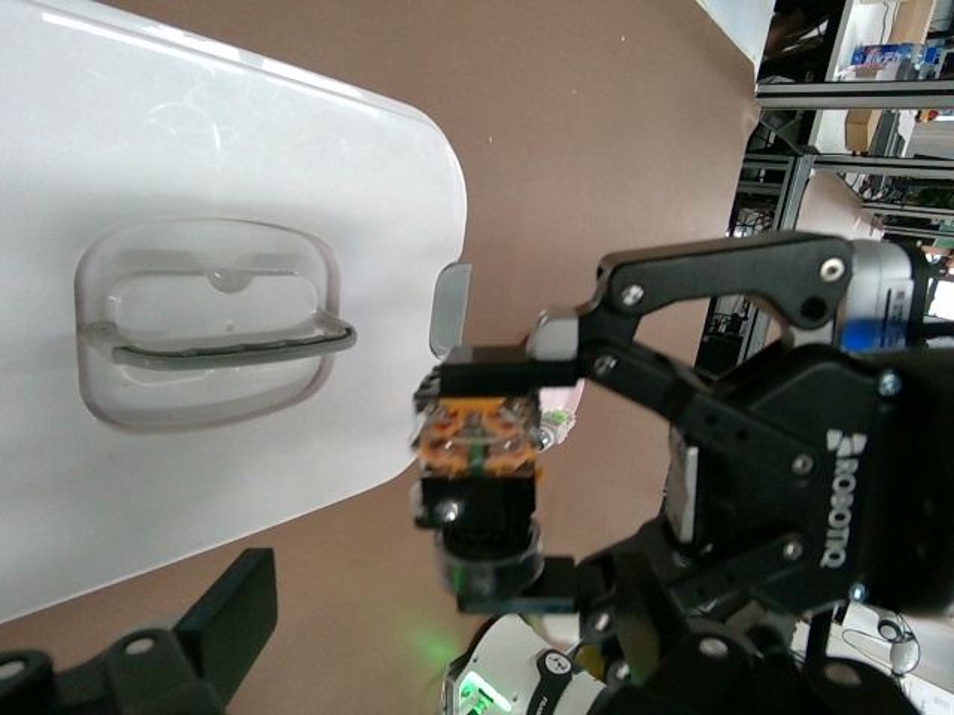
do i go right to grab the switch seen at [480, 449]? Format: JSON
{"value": true}

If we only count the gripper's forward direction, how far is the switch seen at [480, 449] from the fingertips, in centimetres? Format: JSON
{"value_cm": 0.7}

